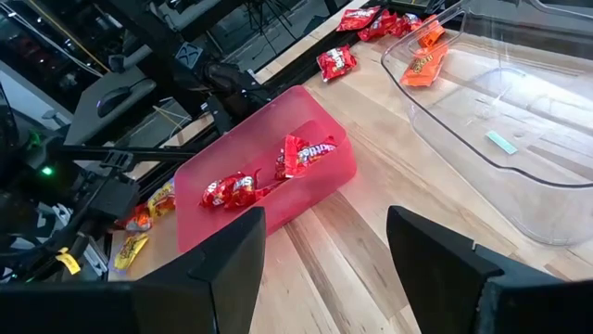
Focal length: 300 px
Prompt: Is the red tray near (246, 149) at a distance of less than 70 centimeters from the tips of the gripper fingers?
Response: Yes.

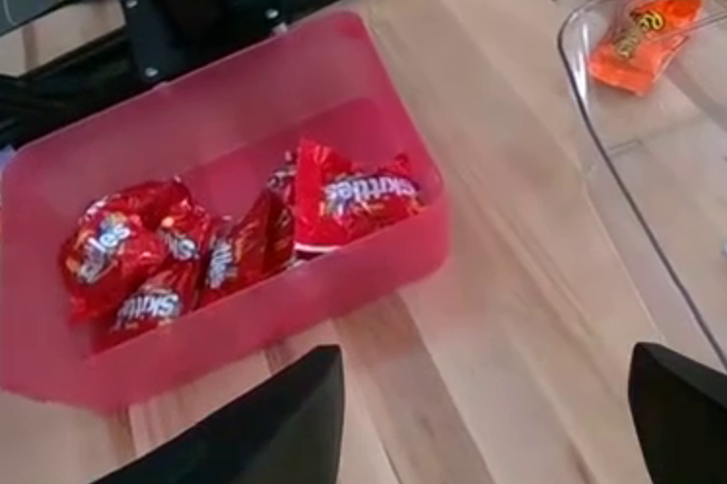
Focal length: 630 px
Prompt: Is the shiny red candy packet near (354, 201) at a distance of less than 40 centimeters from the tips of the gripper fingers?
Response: Yes.

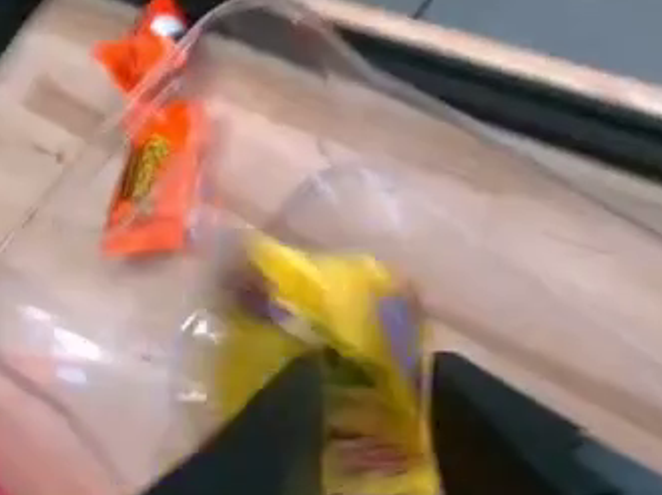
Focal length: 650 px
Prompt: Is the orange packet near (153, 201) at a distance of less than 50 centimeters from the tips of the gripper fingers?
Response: Yes.

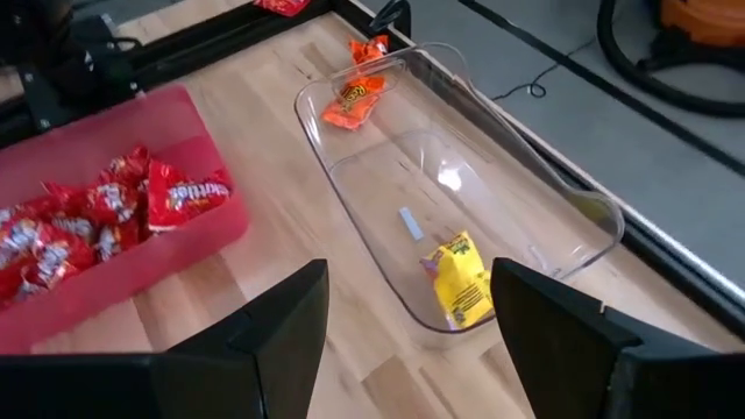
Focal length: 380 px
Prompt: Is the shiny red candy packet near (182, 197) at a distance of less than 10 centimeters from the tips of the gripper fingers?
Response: No.

